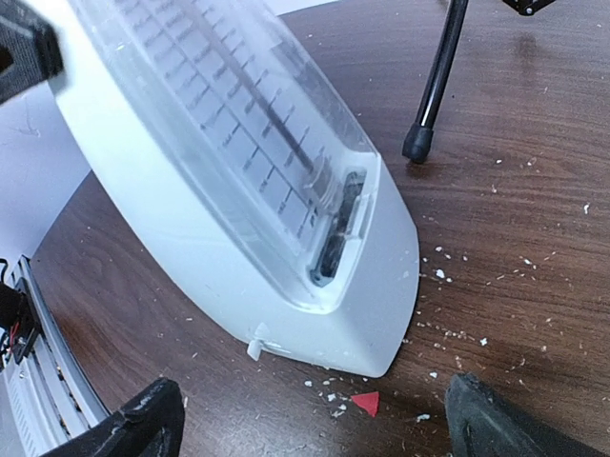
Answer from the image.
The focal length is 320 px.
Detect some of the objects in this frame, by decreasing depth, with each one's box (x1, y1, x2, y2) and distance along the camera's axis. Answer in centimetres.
1. black tripod leg: [402, 0, 468, 164]; 20.1 cm
2. red triangular piece: [351, 391, 379, 417]; 13.9 cm

